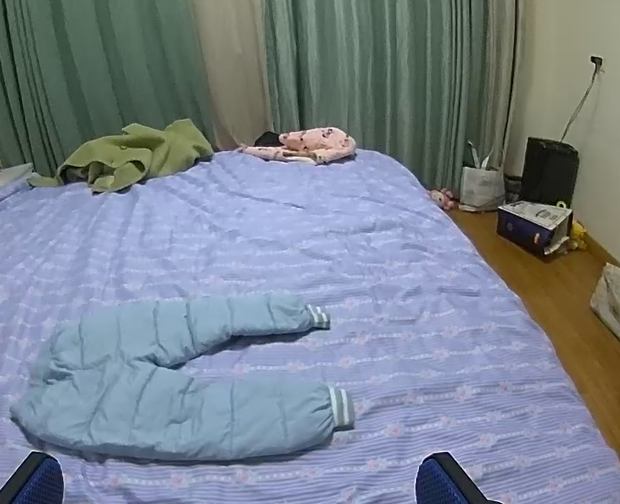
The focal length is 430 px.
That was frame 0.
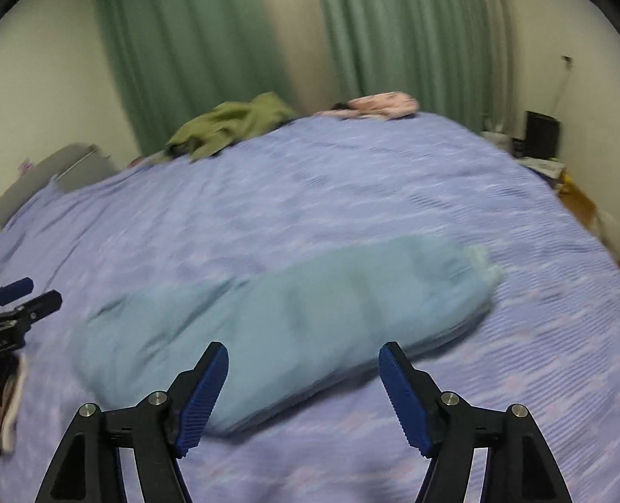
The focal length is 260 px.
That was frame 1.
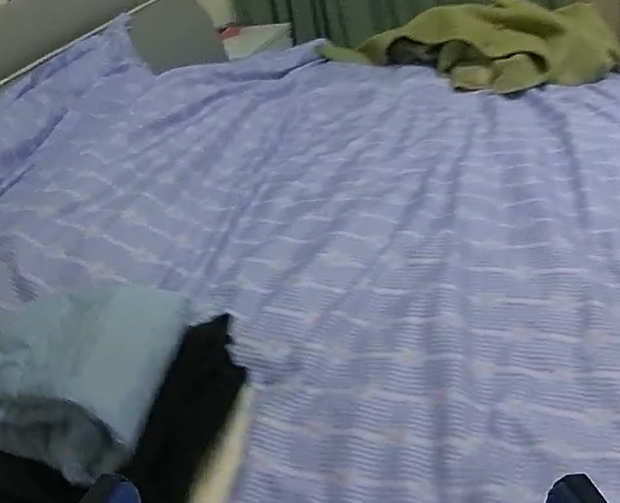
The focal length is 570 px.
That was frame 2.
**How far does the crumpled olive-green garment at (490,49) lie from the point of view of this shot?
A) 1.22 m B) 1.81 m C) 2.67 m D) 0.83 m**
A

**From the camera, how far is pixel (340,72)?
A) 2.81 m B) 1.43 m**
B

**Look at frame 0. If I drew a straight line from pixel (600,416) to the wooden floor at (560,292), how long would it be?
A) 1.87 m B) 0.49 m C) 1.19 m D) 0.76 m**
D

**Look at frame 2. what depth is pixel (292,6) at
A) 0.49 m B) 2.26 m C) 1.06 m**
B

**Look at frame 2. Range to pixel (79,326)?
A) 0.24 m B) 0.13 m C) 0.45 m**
C

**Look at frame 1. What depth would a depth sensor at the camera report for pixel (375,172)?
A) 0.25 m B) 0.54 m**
B

